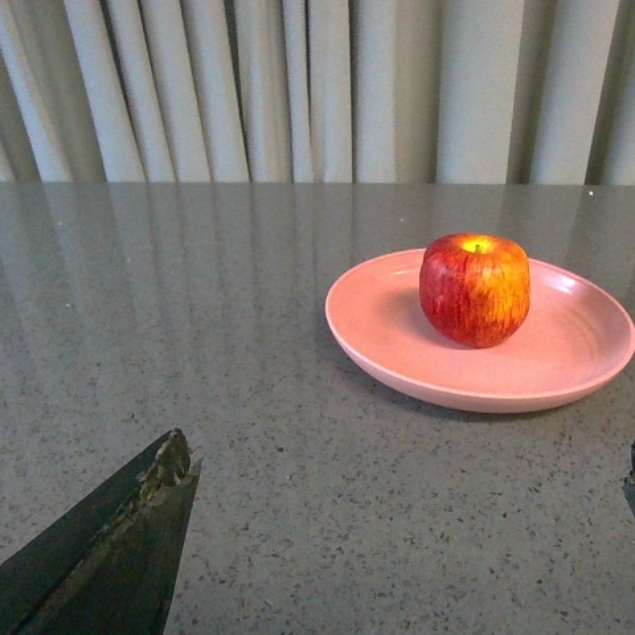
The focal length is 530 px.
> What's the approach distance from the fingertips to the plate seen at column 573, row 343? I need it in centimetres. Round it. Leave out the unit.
21
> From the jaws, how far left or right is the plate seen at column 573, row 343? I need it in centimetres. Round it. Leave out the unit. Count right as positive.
13
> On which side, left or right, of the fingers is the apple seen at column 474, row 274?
right
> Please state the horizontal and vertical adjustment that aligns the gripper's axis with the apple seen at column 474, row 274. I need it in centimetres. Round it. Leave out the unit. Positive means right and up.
(6, -6)
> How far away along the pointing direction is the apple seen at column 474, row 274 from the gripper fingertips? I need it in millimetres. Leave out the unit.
201
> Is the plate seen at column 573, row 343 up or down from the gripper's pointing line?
down
